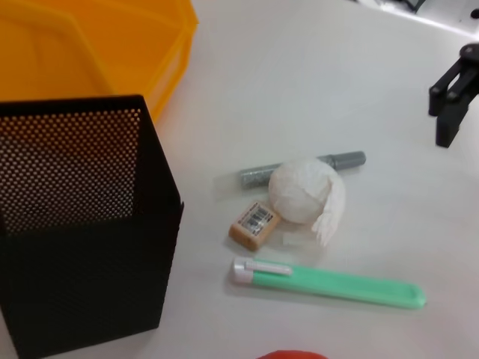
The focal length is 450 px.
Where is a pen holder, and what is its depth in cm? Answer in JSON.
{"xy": [92, 206], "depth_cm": 25.6}
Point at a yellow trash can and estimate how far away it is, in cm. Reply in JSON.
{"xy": [85, 48], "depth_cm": 24.2}
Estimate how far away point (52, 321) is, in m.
0.204
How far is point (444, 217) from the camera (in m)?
0.359
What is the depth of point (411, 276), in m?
0.313
